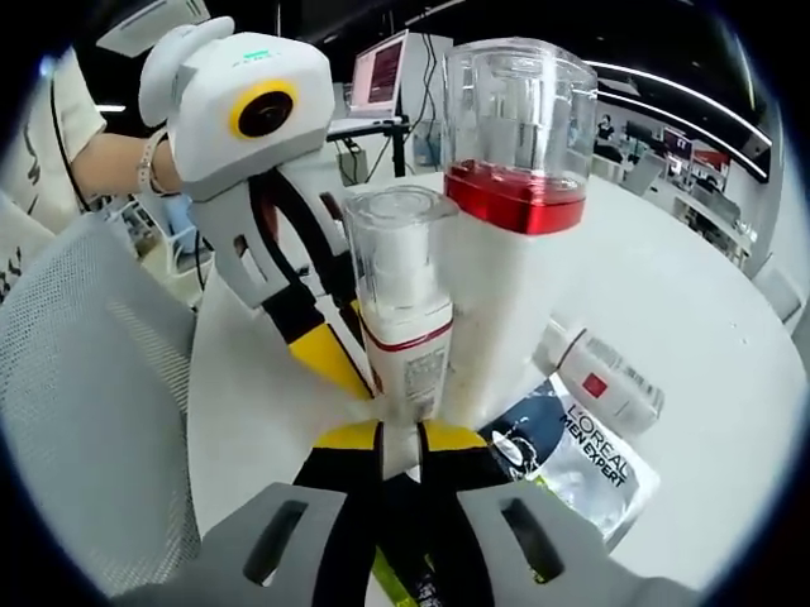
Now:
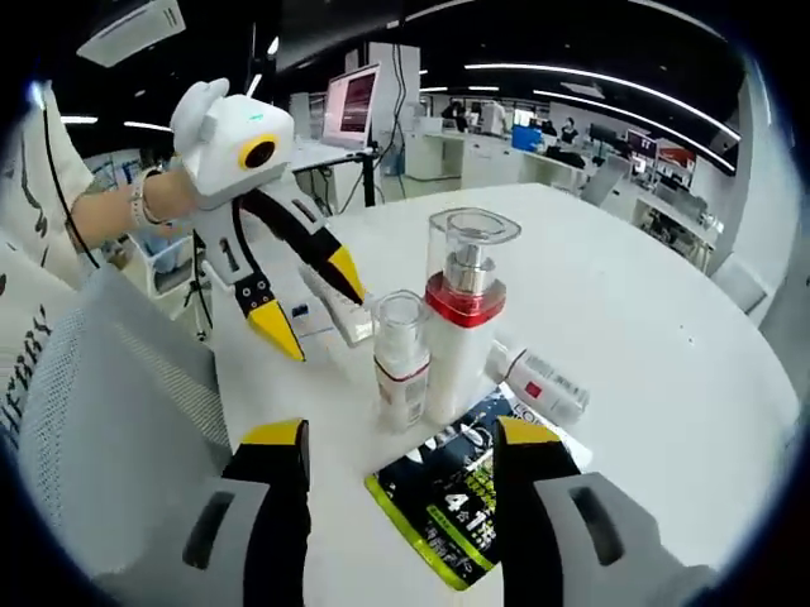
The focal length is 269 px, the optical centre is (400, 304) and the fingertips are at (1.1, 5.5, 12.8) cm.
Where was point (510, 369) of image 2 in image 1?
[565, 356]
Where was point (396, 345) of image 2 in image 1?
[391, 277]
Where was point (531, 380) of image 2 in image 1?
[593, 372]
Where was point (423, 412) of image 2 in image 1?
[437, 413]
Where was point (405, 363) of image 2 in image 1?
[407, 313]
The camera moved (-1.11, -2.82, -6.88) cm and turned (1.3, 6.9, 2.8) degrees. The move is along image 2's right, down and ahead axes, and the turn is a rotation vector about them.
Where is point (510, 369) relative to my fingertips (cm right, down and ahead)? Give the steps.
In image 1: (565, 356)
Lens distortion: too large to triangulate
Depth by eye: about 22.7 cm
Right of the camera: about 10.1 cm
Down from the camera: about 6.1 cm
From the fingertips = (right, down, depth) - fingertips = (10.1, 6.1, 22.7) - (1.1, 5.5, 12.8) = (9.0, 0.6, 9.9) cm
Between the fingers? no
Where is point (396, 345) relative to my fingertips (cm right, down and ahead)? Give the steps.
In image 1: (391, 277)
Lens distortion: small
Corrected for the turn = (391, 277) rotated by (-1.3, -6.9, -2.8) degrees = (357, 284)
Parallax in y = 284 - 345 = -61 px
Pixels from centre = 284 - 304 = -20 px
Depth = (focal length * move down - pixels from centre * move ahead) / parallax = (269 * (-2.82) - (-20) * (-6.88)) / (-61) = (-758.58 - 137.6) / (-61) = -896.18 / (-61) = 14.7 cm
Right of the camera = (x - centre x) * depth / focal length = (396 - 400) * 14.7 / 269 = -0.2 cm
Down from the camera = (y - centre y) * depth / focal length = (345 - 304) * 14.7 / 269 = 2.2 cm
From the fingertips = (right, down, depth) - fingertips = (-0.2, 2.2, 14.7) - (1.1, 5.5, 12.8) = (-1.3, -3.3, 1.9) cm
Between the fingers? no
